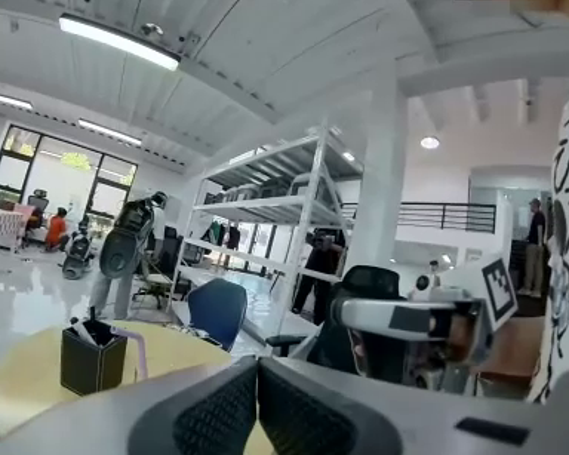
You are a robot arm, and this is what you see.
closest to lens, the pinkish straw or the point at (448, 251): The pinkish straw
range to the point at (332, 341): 1.24m
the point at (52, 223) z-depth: 3.15m
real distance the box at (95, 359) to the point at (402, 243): 8.13m
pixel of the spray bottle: Not in view
